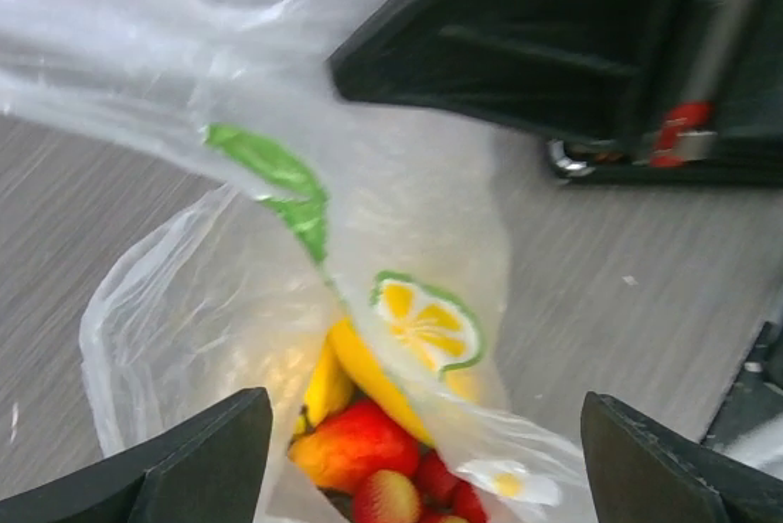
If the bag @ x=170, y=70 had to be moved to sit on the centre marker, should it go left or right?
right
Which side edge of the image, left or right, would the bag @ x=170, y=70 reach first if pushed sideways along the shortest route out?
left
